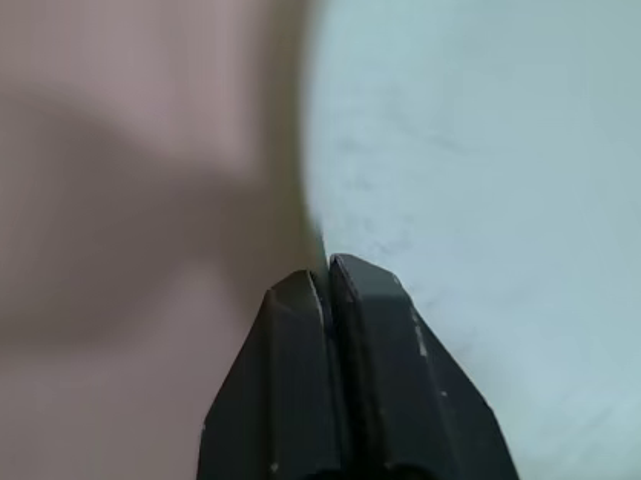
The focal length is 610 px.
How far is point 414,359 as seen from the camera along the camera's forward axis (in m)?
0.070

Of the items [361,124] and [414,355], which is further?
[361,124]

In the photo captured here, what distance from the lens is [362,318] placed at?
0.074 m

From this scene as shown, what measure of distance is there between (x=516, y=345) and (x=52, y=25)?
0.107 meters

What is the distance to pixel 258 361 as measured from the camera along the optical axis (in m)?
0.070

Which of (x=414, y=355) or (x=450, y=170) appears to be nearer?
(x=414, y=355)

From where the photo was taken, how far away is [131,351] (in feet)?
0.323

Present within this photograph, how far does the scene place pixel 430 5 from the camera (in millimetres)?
119

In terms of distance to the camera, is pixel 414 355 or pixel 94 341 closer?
pixel 414 355

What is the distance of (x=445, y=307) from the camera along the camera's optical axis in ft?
0.392

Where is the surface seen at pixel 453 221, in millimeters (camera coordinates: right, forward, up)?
(26, 121, 4)

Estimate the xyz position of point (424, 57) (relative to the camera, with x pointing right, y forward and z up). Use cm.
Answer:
(2.0, 11.9, 3.5)

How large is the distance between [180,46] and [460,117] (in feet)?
0.185

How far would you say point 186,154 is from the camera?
0.111m

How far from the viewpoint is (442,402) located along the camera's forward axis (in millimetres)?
66

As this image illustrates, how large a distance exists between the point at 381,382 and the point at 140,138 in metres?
0.066

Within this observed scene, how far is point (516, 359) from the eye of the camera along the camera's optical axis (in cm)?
12.5

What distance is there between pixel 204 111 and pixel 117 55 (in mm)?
19

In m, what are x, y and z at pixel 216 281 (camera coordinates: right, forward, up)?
(-0.019, 0.110, -0.008)

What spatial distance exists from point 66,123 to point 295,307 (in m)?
0.055
